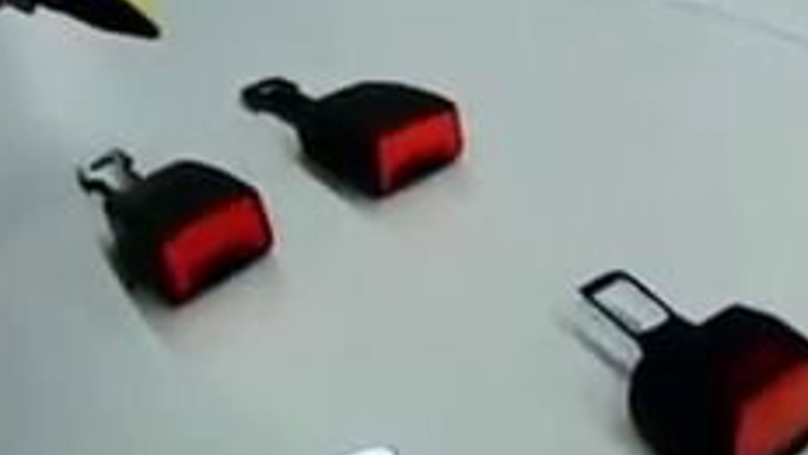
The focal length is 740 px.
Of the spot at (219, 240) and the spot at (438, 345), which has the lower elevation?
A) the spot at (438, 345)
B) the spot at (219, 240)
A
